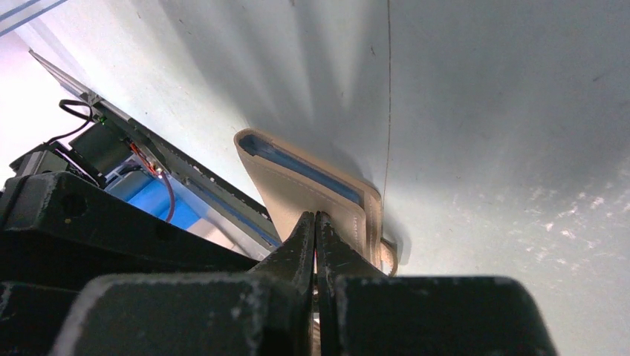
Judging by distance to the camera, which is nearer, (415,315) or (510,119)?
(415,315)

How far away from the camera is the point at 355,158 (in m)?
0.117

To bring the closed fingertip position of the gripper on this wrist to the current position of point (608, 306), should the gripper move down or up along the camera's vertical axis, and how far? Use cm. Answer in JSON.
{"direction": "down", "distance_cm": 1.8}

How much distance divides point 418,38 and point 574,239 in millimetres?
62

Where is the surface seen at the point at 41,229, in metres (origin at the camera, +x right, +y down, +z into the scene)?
(-0.079, 0.014, 0.091)

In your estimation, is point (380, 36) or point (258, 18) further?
point (258, 18)

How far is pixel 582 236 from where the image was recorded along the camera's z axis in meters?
0.075

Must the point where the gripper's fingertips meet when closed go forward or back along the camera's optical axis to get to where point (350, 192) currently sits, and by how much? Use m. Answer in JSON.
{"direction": "back", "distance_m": 0.019}

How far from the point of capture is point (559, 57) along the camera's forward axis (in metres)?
0.052

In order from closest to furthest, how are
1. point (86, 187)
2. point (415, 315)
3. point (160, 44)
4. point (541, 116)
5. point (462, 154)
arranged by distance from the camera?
point (415, 315), point (541, 116), point (462, 154), point (86, 187), point (160, 44)

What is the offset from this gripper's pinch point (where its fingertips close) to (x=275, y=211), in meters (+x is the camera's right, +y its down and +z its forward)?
(-0.024, 0.001, 0.035)

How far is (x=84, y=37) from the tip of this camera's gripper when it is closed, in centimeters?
24.3

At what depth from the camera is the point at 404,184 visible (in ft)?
0.355

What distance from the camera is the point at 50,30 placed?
1.014ft

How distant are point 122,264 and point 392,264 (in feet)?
0.379

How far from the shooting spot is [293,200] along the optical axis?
6.10 inches

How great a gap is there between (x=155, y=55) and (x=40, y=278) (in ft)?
0.411

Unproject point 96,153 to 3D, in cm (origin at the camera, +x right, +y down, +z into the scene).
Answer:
(-29.7, -3.5, 42.5)

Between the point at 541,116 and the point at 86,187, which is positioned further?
the point at 86,187

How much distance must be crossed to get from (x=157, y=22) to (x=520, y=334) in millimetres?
167

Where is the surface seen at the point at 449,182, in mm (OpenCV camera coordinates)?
(38, 1, 92)

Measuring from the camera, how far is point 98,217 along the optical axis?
105 mm

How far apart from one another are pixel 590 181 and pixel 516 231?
0.094 ft

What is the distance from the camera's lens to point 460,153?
82 millimetres

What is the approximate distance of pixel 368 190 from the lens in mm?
124

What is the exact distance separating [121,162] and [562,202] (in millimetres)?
507

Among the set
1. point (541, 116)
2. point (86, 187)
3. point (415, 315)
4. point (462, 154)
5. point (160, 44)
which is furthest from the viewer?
point (160, 44)
